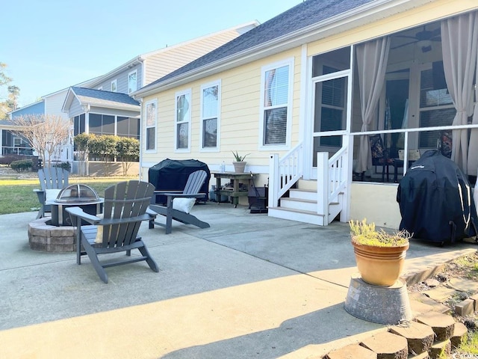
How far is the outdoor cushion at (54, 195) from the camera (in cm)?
551.2
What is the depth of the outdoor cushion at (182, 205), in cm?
512.1
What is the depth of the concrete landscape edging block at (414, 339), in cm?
202.0
